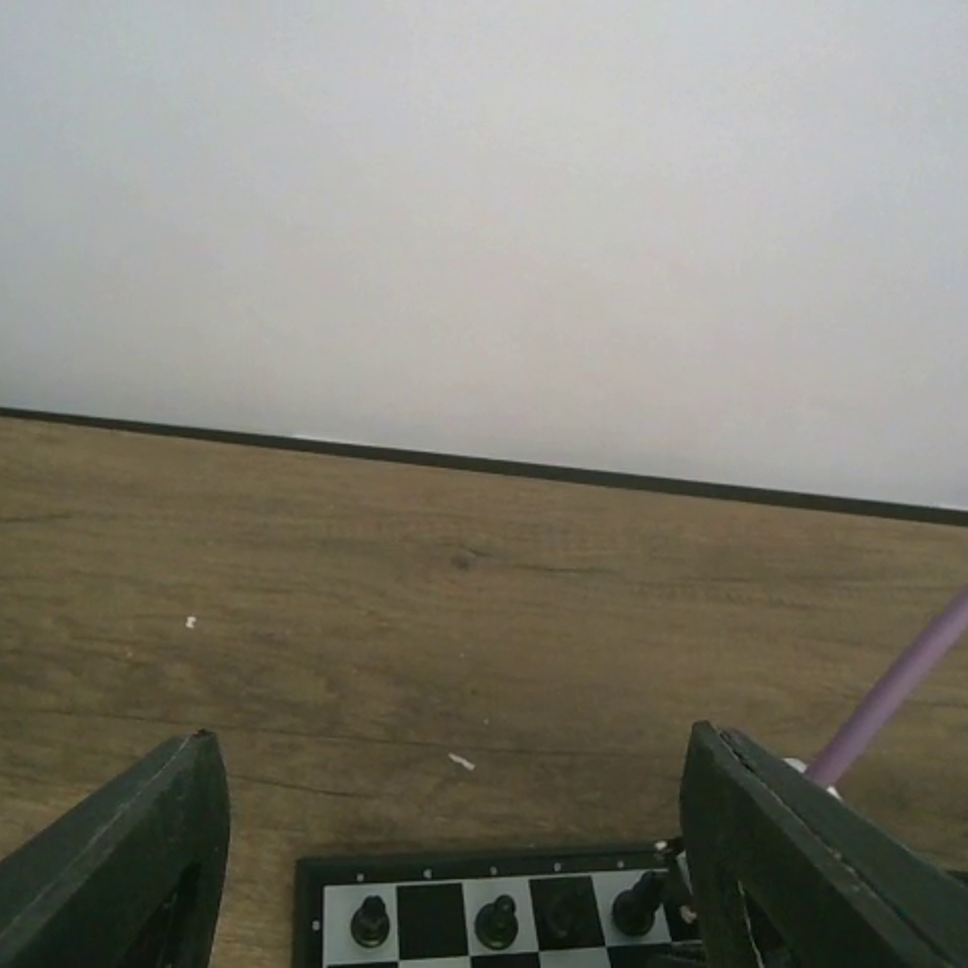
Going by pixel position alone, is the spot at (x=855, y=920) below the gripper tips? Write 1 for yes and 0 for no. 1
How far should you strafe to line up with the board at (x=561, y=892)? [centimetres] right: 5.1 centimetres
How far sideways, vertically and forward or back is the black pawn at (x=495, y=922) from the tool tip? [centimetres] right: 1.9 centimetres / down: 25.1 centimetres / forward: 16.6 centimetres
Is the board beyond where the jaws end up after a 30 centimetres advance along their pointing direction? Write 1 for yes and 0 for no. 0
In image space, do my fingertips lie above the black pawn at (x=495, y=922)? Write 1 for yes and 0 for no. 1
